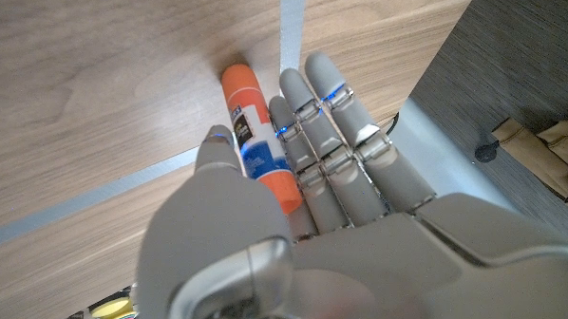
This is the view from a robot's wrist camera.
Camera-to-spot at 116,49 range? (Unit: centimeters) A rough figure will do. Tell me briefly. Depth: 12 centimetres.
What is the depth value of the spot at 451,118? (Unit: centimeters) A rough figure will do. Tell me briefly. The depth is 127 centimetres.
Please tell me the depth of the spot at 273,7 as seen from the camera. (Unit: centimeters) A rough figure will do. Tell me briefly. Maybe 14 centimetres.
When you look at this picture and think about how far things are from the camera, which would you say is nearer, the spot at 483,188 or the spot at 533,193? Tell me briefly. I'd say the spot at 533,193.
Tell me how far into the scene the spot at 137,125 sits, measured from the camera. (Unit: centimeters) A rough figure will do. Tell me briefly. The camera is 16 centimetres from the spot at 137,125.
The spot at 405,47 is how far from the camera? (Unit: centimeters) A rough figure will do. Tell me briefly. 24 centimetres or so.
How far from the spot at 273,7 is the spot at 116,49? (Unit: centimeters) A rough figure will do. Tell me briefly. Somewhere around 10 centimetres.
